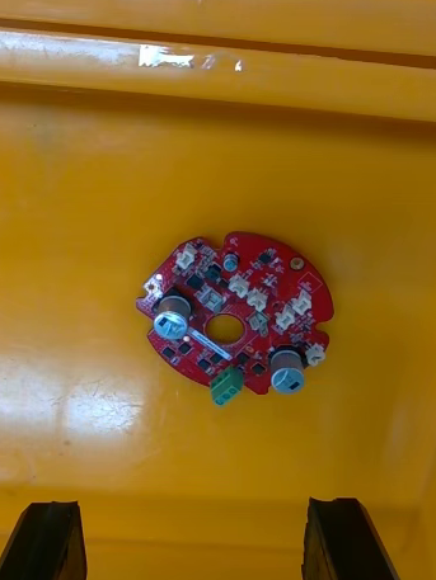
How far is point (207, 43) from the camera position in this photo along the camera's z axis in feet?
0.485

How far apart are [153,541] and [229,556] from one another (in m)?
0.049

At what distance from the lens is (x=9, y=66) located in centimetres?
14.8

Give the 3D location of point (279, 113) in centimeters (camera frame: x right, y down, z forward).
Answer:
(2.6, -7.7, 21.6)

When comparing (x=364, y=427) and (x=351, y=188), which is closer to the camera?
(x=351, y=188)

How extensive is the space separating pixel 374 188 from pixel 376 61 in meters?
0.086

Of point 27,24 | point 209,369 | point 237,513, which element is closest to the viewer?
point 27,24

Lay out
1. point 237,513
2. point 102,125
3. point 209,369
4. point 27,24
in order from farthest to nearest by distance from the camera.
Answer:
point 237,513 → point 209,369 → point 102,125 → point 27,24

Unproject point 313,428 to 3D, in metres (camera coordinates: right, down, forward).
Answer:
(0.054, 0.078, 0.286)

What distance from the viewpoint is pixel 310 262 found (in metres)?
0.245

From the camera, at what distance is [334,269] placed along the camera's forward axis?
247 millimetres

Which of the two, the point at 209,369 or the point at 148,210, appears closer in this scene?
the point at 148,210

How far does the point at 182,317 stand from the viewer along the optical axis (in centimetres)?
22.8

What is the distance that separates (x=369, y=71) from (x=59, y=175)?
13.8cm

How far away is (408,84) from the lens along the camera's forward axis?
0.507ft

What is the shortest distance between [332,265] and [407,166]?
56mm

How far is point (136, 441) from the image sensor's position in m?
0.285

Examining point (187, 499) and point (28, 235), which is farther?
point (187, 499)

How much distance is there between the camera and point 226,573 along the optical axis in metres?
0.310

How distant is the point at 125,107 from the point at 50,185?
0.050 m

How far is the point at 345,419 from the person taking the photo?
284mm

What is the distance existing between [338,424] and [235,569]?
0.116 meters

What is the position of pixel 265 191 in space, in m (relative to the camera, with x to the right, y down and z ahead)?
(0.021, -0.046, 0.230)
